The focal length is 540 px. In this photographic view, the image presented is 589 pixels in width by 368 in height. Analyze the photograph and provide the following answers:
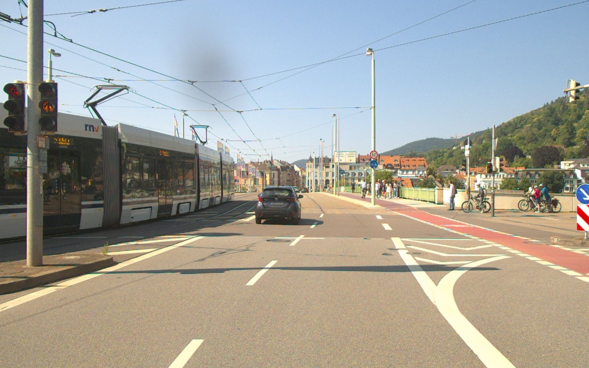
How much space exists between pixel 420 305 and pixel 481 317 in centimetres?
85

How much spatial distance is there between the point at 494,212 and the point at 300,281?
23.4m

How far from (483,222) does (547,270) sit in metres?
14.5

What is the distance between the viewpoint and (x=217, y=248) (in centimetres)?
1319

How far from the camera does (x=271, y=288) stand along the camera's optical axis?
8.03 metres

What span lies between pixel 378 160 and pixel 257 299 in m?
32.1

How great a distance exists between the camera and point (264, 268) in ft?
32.8

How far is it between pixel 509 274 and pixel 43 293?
7708 millimetres

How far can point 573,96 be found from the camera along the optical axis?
22156 mm

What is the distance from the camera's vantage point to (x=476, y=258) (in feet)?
38.6

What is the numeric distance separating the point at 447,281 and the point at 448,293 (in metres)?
1.11

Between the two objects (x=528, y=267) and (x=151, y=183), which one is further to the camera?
(x=151, y=183)

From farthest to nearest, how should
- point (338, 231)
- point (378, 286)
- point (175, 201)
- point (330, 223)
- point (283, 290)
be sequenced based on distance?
point (175, 201)
point (330, 223)
point (338, 231)
point (378, 286)
point (283, 290)

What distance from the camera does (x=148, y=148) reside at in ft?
70.9

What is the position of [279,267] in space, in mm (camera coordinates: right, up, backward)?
(-288, -1513, -10316)

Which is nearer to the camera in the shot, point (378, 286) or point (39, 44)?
point (378, 286)

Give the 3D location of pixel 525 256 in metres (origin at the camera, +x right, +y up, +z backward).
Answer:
(5.39, -1.61, -12.48)

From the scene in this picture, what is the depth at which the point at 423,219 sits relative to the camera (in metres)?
25.4

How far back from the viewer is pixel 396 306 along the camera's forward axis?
6.89 metres

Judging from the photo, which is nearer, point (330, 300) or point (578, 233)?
point (330, 300)

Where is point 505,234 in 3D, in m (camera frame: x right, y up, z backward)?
(7.07, -1.61, -17.95)

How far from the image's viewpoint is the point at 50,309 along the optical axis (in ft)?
22.0

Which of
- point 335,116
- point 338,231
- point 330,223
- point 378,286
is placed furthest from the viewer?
point 335,116
